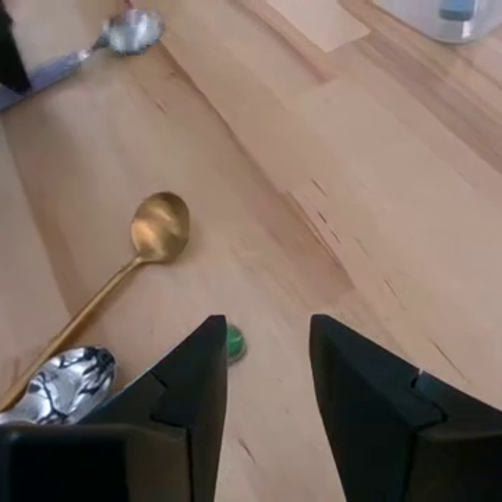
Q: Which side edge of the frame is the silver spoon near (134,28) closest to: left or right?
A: Left.
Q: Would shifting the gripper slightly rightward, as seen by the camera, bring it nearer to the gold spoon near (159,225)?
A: No.
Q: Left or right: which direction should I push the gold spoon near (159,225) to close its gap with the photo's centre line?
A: Right.
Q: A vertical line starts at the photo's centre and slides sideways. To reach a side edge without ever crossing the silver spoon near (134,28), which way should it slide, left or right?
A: Right.
